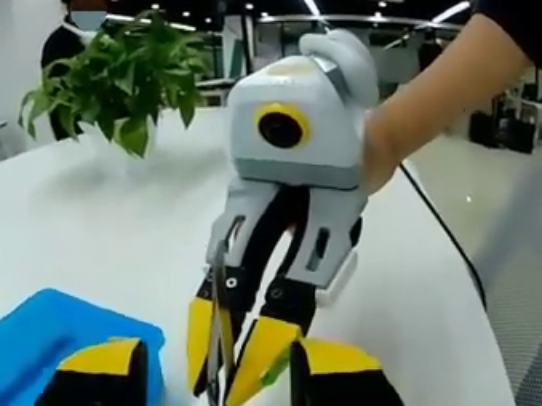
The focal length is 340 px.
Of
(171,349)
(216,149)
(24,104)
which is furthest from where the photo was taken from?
(216,149)

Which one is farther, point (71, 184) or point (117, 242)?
point (71, 184)

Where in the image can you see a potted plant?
(123, 87)

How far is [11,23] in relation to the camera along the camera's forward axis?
199.8cm

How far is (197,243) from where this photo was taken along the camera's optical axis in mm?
410

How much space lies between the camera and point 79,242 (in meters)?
0.396

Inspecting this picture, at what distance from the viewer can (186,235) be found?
0.430 meters

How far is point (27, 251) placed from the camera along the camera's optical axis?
0.360 m

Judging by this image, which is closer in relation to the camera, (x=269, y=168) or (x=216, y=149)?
(x=269, y=168)

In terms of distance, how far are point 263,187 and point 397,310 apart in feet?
0.634

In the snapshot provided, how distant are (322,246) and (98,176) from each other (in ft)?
2.074

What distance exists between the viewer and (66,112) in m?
0.551

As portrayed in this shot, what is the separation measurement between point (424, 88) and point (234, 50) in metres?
1.870

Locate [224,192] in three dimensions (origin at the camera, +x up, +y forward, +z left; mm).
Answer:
(18, 578, 80)

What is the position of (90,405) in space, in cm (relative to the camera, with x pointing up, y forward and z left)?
(-5.0, 6.2, 4.1)

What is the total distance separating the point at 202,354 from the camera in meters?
0.143

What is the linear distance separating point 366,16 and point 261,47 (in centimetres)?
193.0

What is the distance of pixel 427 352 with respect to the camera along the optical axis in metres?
0.242

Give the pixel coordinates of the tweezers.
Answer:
(219, 357)
